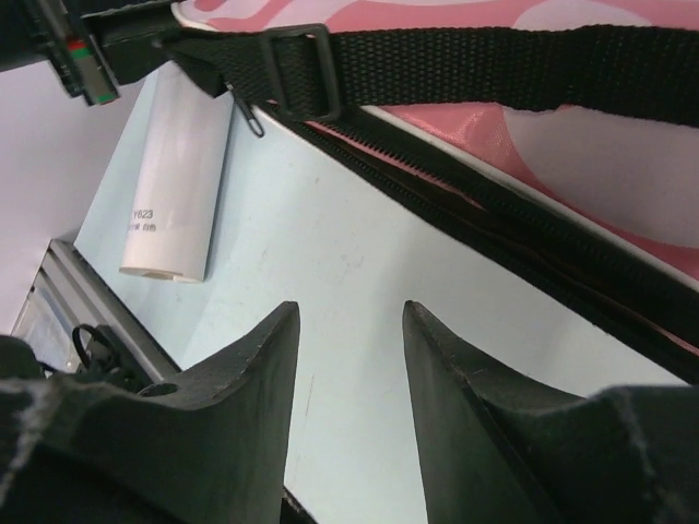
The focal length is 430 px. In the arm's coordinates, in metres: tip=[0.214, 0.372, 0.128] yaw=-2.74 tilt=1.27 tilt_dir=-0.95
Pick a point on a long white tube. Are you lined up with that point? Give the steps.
Long white tube: pixel (170, 223)
Spot straight below the gripper: (464, 338)
Gap right in the image ≈ -0.212 m
Gap up in the image ≈ 0.101 m
Image right, in the arm's axes = (cos(yaw), sin(yaw)) = (cos(-2.74), sin(-2.74)) = (-0.920, -0.391)
Image up, in the arm's axes = (-sin(yaw), cos(yaw)) = (0.391, -0.920)
Move = gap right · image right + gap up · image up = -0.212 · (-0.920, -0.391) + 0.101 · (0.391, -0.920) = (0.235, -0.010) m
New position = tip + move = (0.214, 0.372) + (0.235, -0.010) = (0.449, 0.362) m
Distance to move = √(0.235² + (-0.010)²) = 0.235 m
Lined up (within 0.02 m)? 0.235 ≥ 0.02, so no
